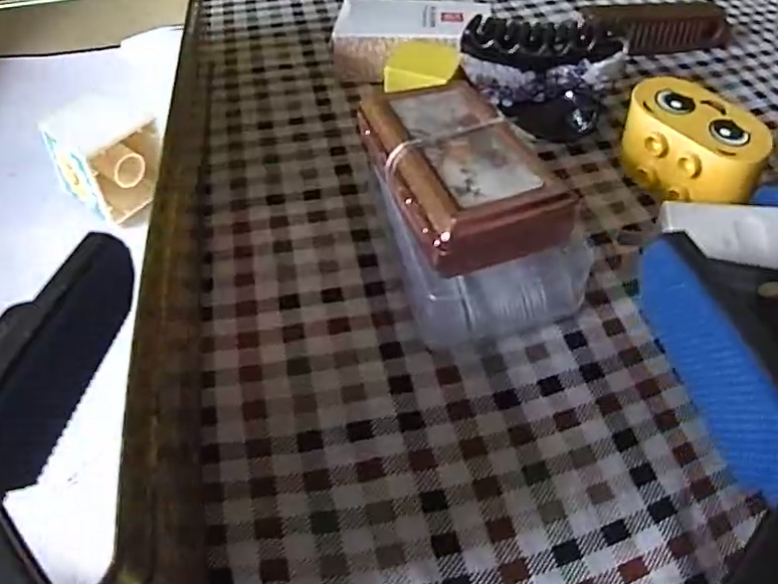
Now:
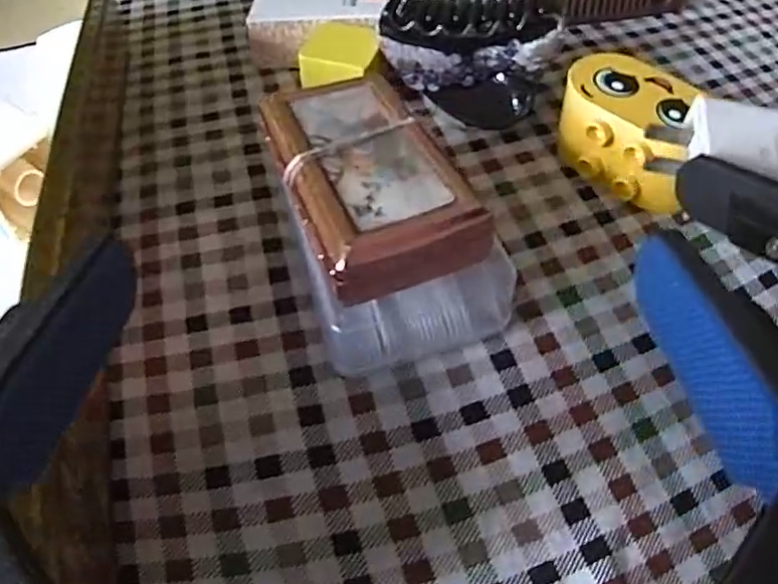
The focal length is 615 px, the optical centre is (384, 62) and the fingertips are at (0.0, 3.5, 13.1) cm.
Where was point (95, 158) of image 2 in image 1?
[195, 147]
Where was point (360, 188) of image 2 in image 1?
[459, 173]
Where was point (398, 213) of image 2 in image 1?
[495, 194]
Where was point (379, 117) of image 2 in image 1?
[471, 116]
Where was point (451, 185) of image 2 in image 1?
[540, 173]
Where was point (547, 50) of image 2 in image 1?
[613, 71]
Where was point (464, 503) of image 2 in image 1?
[542, 466]
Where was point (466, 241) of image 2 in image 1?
[556, 220]
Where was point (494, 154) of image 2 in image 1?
[562, 164]
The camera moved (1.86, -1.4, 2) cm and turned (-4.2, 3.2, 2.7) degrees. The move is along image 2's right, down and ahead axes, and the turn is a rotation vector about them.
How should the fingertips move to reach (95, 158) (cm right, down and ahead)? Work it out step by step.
Match in image 1: (195, 147)
Lens distortion: too large to triangulate
Depth ≈ 18.9 cm
Right of the camera ≈ -9.7 cm
Down from the camera ≈ 3.2 cm
Offset = (right, down, depth) − fingertips = (-9.7, 3.2, 18.9) − (0.0, 3.5, 13.1) = (-9.7, -0.3, 5.8) cm
Between the fingers? no
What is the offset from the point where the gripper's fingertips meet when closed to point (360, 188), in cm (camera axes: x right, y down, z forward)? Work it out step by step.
Match in image 1: (459, 173)
Lens distortion: small
With the camera's turn undone = (459, 173) rotated by (4.2, -3.2, -2.7) degrees = (428, 124)
Disparity in x = 428 − 360 = 68 px
Pixels from centre = 428 − 384 = 44 px
Depth = (focal length × move right − pixels from centre × move ahead) / disparity = (615 × 1.86 − 44 × 2) / 68 = (1143.9 − 88) / 68 = 1055.9 / 68 = 15.5 cm
Right of the camera = (x − centre x) × depth / focal length = (360 − 384) × 15.5 / 615 = -0.6 cm
Down from the camera = (y − centre y) × depth / focal length = (188 − 62) × 15.5 / 615 = 3.2 cm
Offset = (right, down, depth) − fingertips = (-0.6, 3.2, 15.5) − (0.0, 3.5, 13.1) = (-0.6, -0.3, 2.4) cm
Between the fingers? no
